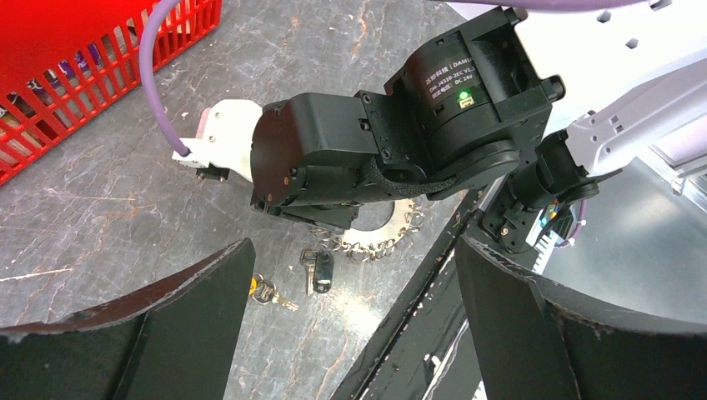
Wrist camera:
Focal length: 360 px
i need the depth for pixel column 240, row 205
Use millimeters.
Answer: roughly 429mm
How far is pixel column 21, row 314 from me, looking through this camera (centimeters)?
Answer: roughly 33.5cm
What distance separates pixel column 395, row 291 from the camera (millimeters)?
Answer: roughly 446mm
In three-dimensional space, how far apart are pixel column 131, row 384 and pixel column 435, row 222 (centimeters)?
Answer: roughly 45.4cm
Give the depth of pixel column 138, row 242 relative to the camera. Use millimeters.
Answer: roughly 384mm
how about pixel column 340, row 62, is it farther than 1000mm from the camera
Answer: nope
